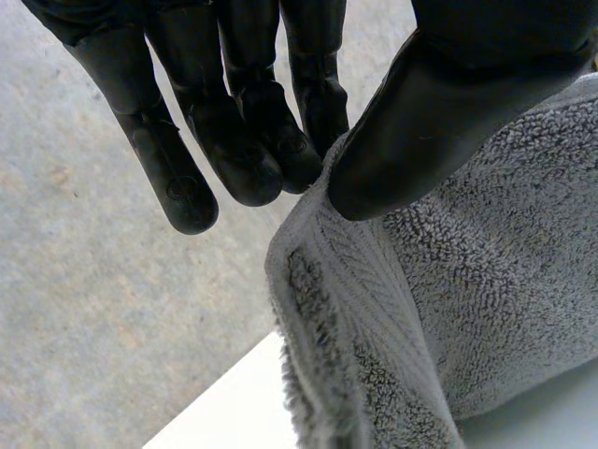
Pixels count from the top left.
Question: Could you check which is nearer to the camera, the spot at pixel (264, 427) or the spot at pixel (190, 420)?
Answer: spot at pixel (264, 427)

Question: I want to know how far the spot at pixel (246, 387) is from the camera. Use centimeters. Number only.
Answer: 54.9

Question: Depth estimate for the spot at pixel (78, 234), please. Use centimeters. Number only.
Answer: 55.2

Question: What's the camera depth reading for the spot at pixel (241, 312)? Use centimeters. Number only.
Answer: 65.0

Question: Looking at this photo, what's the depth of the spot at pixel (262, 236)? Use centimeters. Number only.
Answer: 67.7

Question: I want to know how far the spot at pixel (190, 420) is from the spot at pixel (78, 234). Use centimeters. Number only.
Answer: 33.1

